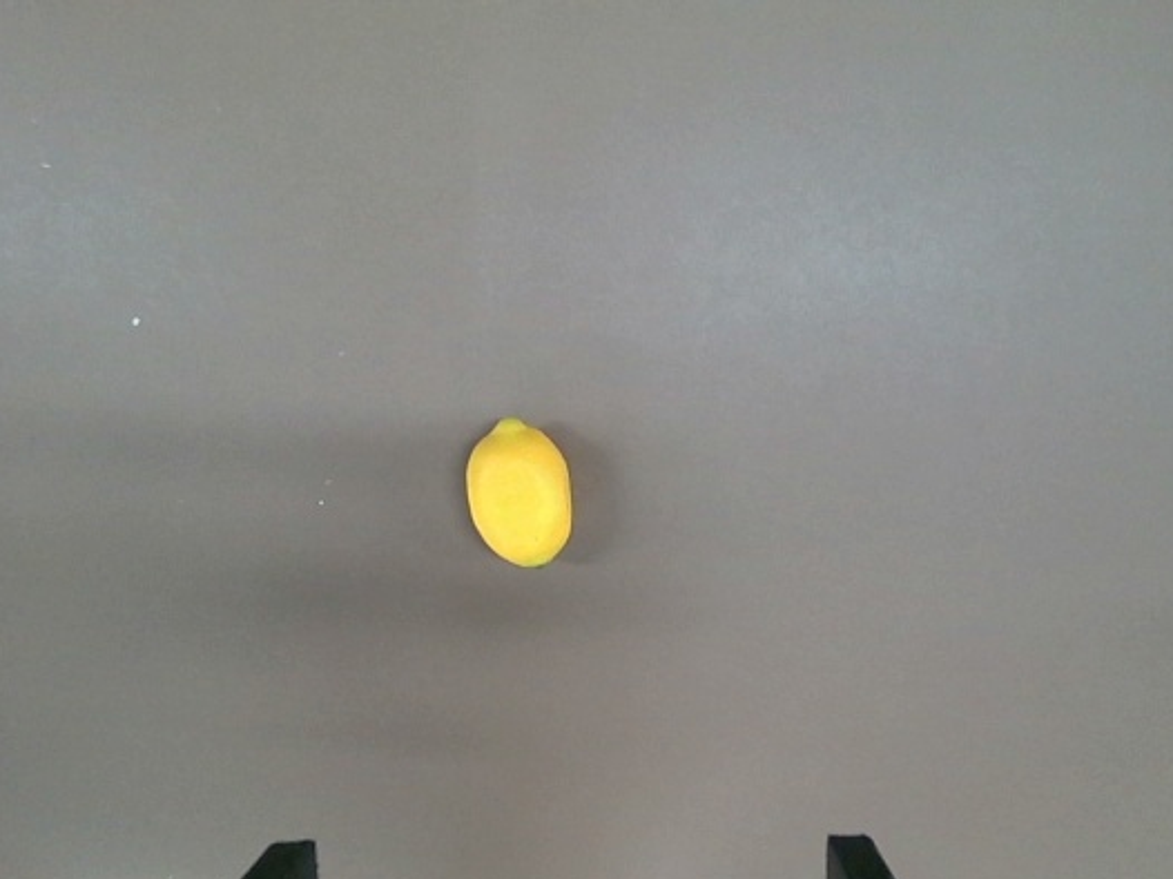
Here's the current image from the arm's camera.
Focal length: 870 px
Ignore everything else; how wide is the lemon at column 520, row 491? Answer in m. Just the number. 0.064
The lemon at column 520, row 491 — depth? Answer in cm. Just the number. 50.1
